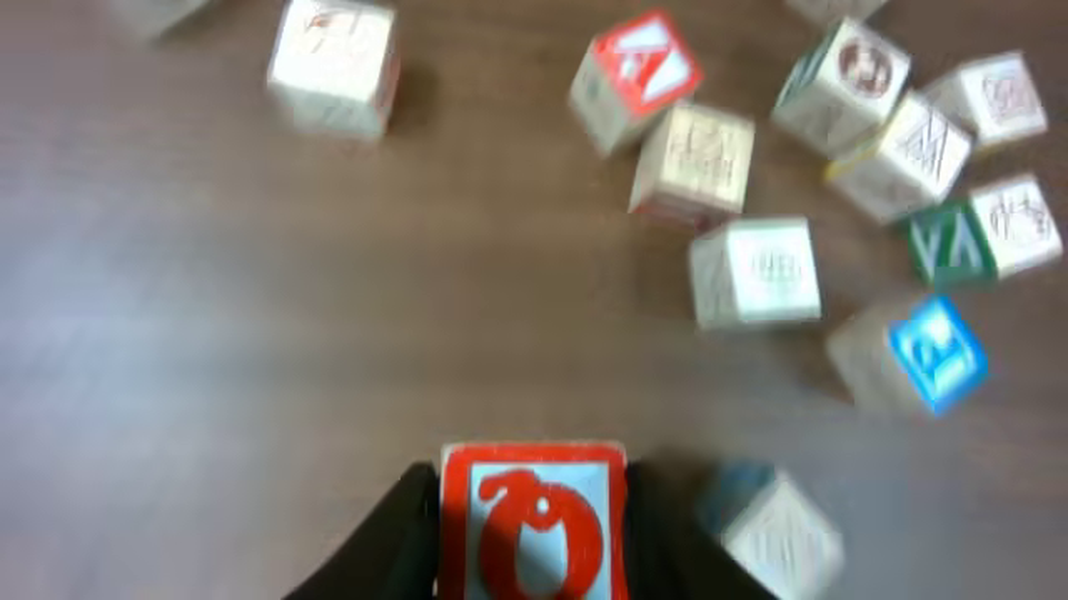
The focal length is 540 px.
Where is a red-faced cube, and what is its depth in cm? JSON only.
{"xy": [639, 72], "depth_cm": 18.0}
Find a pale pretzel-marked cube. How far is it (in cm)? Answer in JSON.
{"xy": [846, 77], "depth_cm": 19.1}
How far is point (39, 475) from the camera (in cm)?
15.8
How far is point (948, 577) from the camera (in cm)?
20.1
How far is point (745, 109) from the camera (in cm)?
22.1
